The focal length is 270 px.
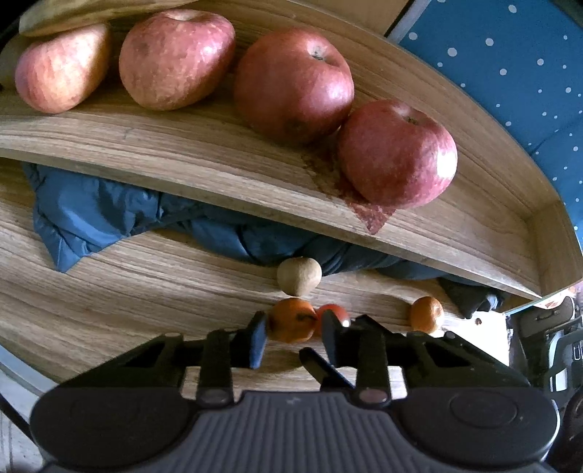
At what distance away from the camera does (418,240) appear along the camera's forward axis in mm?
161

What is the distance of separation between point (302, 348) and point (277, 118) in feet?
0.470

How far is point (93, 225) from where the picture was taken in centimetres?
13.6

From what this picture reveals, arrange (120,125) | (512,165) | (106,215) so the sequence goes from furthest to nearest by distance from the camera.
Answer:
(512,165) > (106,215) > (120,125)

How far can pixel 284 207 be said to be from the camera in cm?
13.4

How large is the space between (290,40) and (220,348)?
0.141m

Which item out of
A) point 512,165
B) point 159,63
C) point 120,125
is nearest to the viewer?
point 159,63

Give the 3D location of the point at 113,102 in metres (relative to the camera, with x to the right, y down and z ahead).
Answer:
(-0.110, -0.091, 0.118)

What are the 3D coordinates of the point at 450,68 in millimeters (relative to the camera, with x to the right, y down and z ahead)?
(117, -136, 141)

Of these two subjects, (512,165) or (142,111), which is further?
(512,165)

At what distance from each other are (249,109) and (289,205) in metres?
0.056

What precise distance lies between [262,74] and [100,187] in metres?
0.107

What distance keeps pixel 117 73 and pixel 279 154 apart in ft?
0.428

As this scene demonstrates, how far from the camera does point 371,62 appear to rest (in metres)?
0.143

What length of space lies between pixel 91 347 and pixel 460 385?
18.5 centimetres

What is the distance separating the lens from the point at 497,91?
0.142 meters

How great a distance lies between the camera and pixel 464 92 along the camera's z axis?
5.98 inches

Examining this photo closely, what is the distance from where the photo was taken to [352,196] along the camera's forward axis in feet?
0.501

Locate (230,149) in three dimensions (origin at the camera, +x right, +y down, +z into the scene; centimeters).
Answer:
(-3.4, -5.5, 13.4)

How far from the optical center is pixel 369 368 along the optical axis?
0.228 feet

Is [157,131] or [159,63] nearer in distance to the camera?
[159,63]

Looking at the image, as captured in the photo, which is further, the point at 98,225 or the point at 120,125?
the point at 98,225

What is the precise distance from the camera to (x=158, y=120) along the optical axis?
0.125 m
